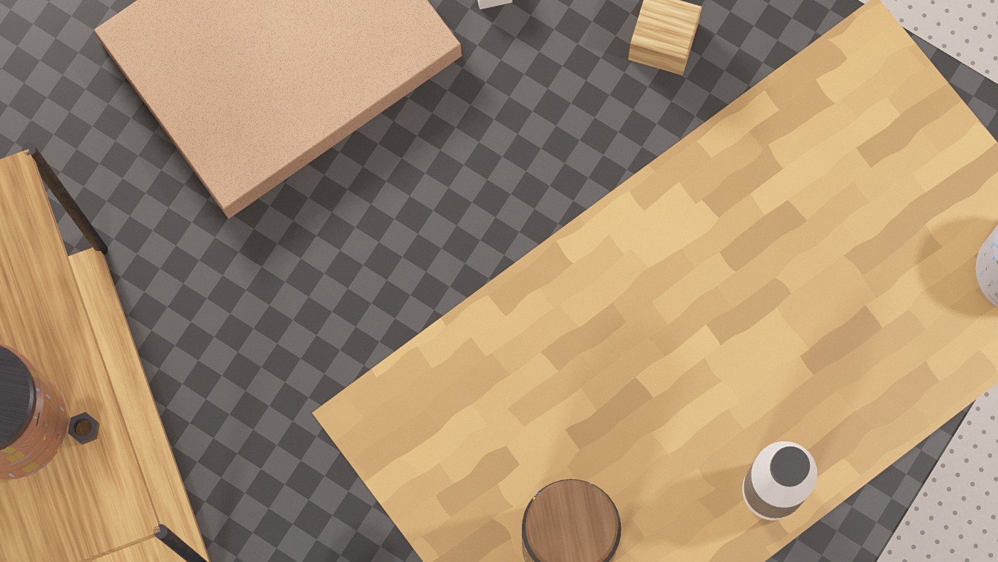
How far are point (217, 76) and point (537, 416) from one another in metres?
0.39

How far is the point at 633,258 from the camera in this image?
217.7 cm

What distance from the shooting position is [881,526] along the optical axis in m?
2.13

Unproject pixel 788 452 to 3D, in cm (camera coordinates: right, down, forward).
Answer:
(22.4, 13.3, 199.5)

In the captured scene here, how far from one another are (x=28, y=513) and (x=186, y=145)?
1.501ft

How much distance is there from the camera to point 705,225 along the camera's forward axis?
2182 mm

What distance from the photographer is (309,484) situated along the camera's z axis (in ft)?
7.02

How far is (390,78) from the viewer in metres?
2.17

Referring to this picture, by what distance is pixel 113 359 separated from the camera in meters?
2.15

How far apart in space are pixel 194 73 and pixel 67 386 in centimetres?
43.5

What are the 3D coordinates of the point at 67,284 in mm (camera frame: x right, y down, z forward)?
(-308, 3, 1841)

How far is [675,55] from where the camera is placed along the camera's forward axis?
2165 millimetres

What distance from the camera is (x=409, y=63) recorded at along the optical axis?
2178 millimetres

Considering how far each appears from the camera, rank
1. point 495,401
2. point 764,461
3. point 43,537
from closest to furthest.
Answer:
point 43,537, point 764,461, point 495,401

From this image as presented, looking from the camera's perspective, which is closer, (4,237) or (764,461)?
(4,237)

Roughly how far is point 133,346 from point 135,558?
0.18 m

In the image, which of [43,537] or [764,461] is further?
[764,461]

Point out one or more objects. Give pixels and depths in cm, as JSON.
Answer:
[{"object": "bottle", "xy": [779, 481], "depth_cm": 199.1}, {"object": "cube", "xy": [664, 34], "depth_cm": 216.8}]
